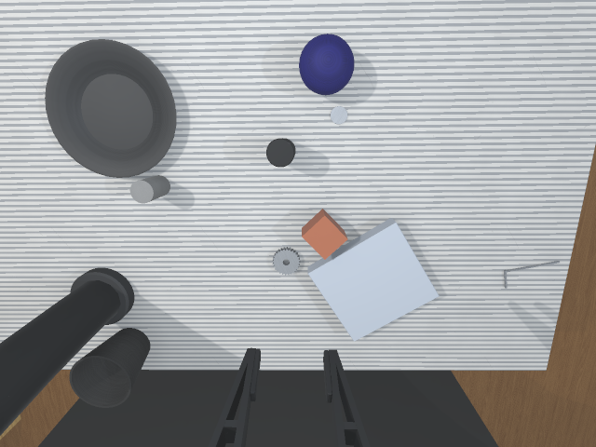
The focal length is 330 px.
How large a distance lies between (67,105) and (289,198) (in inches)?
12.60

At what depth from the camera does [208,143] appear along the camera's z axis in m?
0.45

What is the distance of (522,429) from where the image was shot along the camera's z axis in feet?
5.68

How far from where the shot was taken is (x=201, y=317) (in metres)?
0.52

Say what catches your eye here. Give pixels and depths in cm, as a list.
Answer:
- block [323, 234]: 43.8 cm
- ball [326, 64]: 36.4 cm
- coin [338, 115]: 43.9 cm
- plate [110, 108]: 43.9 cm
- box [372, 280]: 47.2 cm
- gear [284, 265]: 48.7 cm

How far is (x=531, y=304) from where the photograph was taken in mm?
509

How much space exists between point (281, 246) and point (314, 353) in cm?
19.3

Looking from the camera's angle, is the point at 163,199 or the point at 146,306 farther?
the point at 146,306

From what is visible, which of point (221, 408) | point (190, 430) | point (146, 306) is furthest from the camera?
point (221, 408)

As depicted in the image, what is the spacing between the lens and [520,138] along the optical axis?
0.45m

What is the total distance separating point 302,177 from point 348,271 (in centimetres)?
15.1

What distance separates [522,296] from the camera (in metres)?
0.51

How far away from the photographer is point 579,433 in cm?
173.2

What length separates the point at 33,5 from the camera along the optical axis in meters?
0.41

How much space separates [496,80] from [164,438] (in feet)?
3.00

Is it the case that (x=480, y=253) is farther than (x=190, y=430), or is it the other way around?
(x=190, y=430)

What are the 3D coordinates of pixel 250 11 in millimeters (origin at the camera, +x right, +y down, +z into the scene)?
(-59, -267, 410)

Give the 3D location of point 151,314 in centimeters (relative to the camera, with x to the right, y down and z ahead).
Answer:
(-23.6, 14.6, 52.4)
